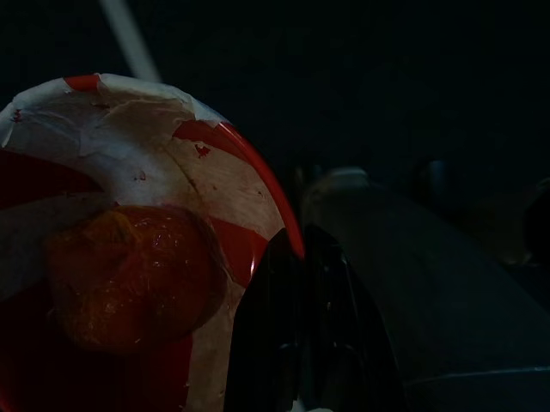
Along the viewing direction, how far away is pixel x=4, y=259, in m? 0.125 metres
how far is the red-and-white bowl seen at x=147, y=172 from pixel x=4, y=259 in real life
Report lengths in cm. 5.9 centimetres
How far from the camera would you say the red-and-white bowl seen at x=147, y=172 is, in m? 0.134 metres
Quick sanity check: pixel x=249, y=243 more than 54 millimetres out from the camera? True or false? true
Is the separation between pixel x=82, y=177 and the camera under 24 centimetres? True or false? true
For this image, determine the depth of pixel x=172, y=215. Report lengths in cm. 13.7 centimetres
